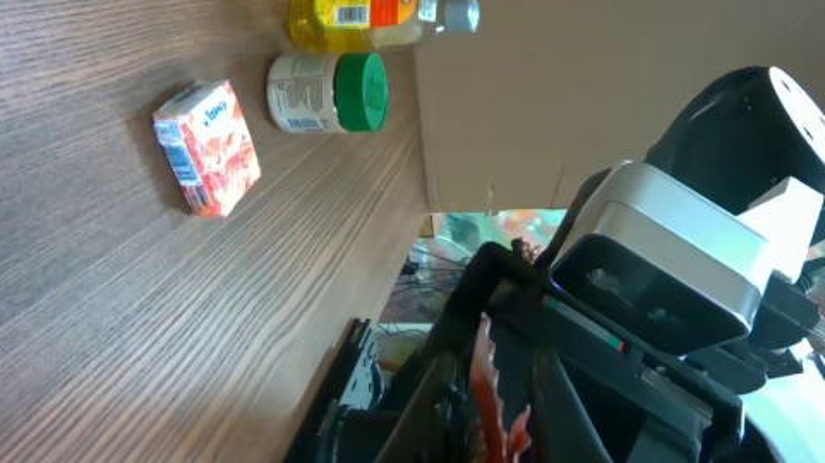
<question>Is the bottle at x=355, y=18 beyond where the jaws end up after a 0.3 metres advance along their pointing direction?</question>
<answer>Yes.</answer>
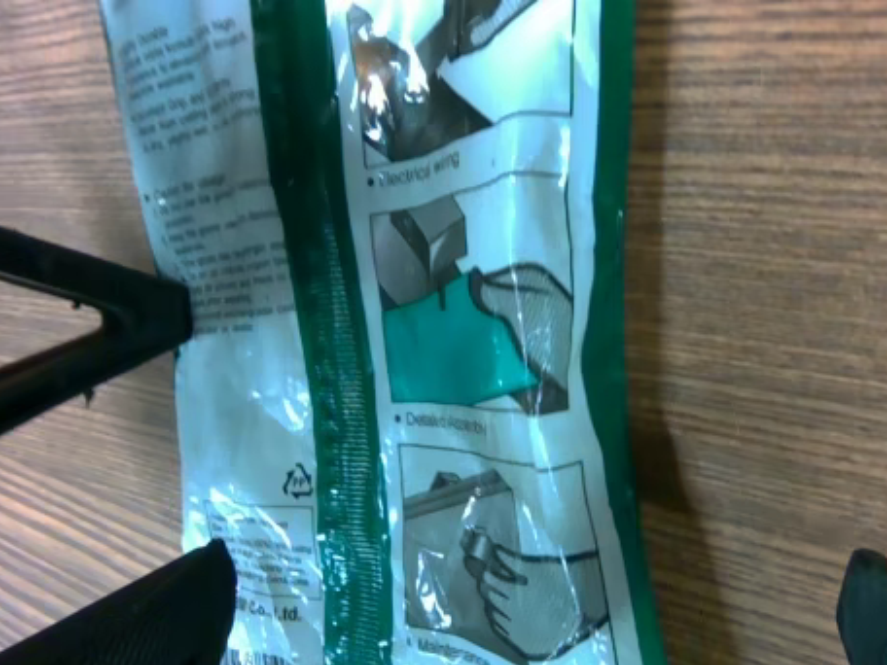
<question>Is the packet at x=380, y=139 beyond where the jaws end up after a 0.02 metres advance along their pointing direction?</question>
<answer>Yes.</answer>
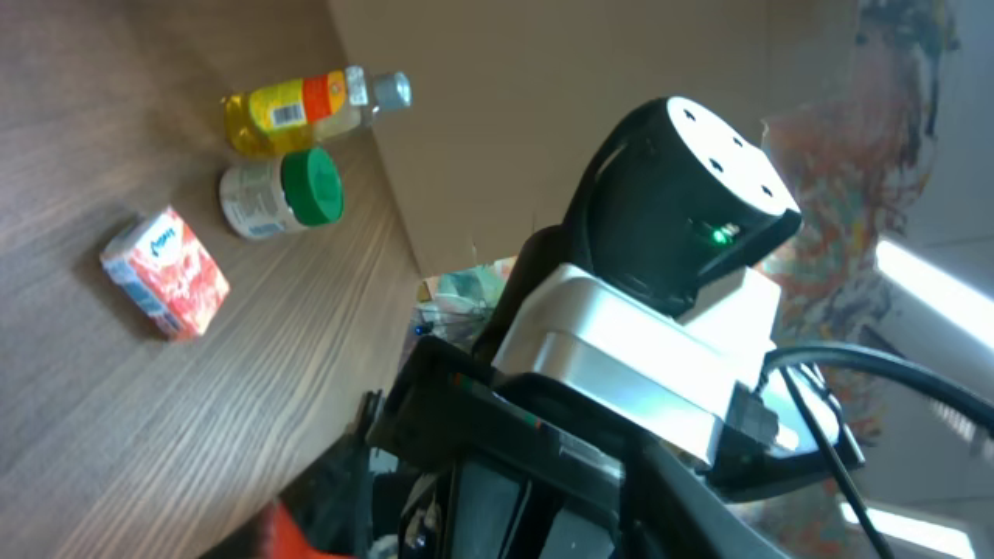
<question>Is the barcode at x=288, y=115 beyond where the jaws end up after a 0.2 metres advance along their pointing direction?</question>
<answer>Yes.</answer>
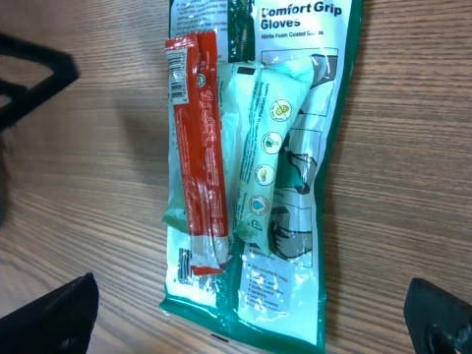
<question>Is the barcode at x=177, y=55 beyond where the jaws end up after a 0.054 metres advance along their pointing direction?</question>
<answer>Yes.</answer>
